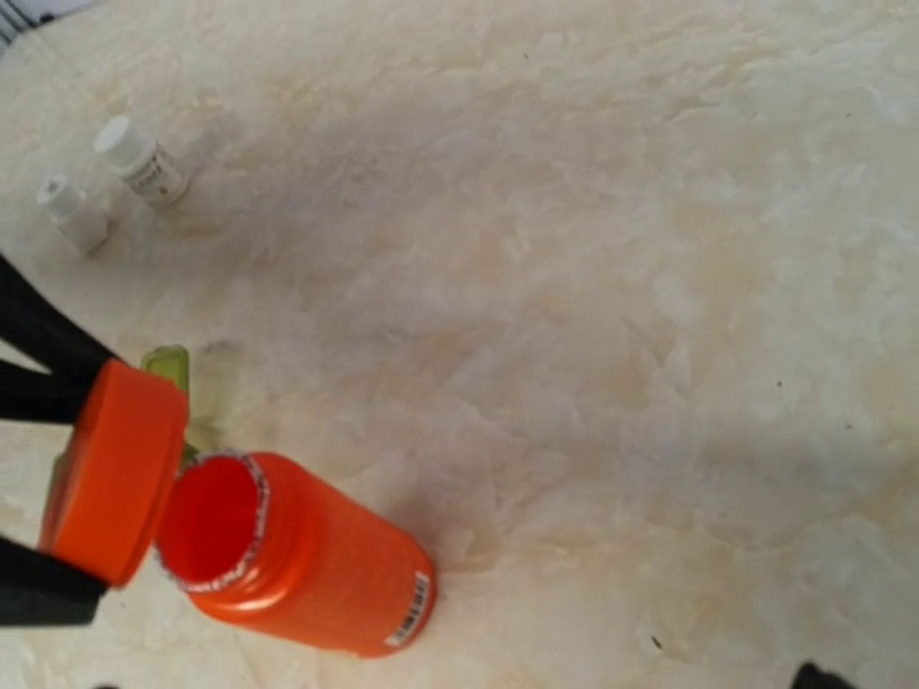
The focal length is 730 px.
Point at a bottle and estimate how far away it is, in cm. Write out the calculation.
Location: (132, 151)
Endpoints: (105, 125), (178, 199)
Apparent span = sqrt((178 - 105)^2 + (199 - 125)^2) = 104 px
True span: about 6.5 cm
Distance = focal length * true span / apparent span = 730 * 6.5 / 104 = 45.6 cm
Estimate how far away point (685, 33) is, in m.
0.36
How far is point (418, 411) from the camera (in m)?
0.31
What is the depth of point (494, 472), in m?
0.28
